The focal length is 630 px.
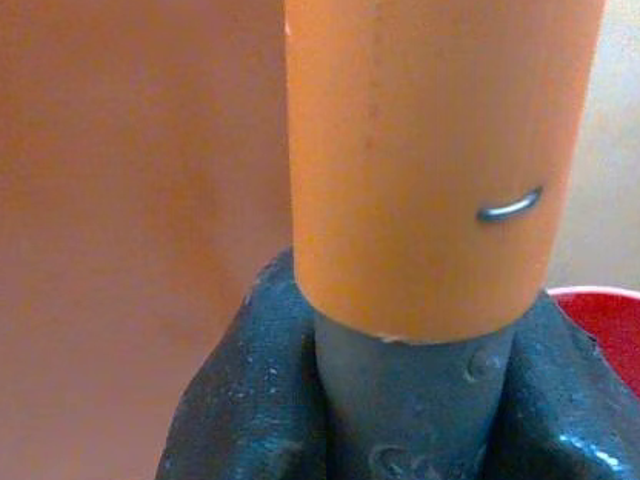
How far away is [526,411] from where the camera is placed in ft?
0.206

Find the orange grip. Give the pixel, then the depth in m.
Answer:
(450, 94), 0.053 m

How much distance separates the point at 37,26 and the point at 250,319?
0.557 m

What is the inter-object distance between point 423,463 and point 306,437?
13mm

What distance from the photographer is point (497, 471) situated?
0.069 m

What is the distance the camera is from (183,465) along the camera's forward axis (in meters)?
0.059

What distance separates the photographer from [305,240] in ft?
0.193

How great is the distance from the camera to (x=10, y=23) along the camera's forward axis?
53.1cm

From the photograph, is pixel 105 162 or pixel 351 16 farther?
pixel 105 162

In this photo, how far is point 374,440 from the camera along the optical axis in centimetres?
6.5

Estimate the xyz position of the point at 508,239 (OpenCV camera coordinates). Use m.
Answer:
(0.017, 0.000, 0.055)

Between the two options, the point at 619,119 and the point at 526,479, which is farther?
the point at 619,119

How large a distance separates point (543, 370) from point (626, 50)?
77.6cm

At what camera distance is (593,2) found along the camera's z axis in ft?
0.172

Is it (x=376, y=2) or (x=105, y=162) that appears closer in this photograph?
(x=376, y=2)

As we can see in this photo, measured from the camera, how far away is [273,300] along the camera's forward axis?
0.072 m

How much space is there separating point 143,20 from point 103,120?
10.5 centimetres

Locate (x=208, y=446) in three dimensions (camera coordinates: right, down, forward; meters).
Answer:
(-0.010, 0.020, 0.059)
